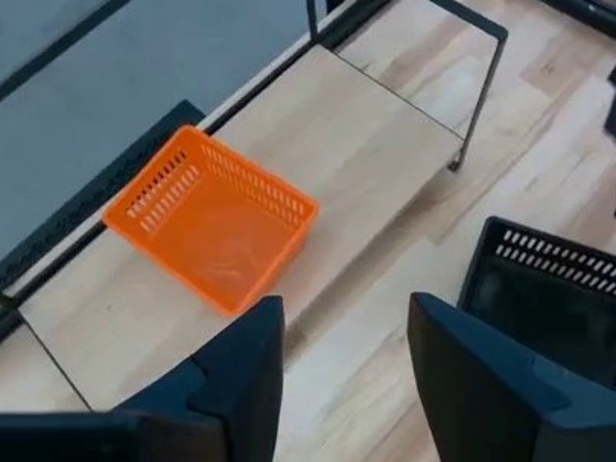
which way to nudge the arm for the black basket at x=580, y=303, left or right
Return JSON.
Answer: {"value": "right"}
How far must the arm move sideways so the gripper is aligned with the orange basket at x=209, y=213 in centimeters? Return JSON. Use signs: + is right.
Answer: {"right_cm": -10.0}
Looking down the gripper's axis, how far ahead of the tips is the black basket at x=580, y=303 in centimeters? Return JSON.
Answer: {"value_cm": 29.5}
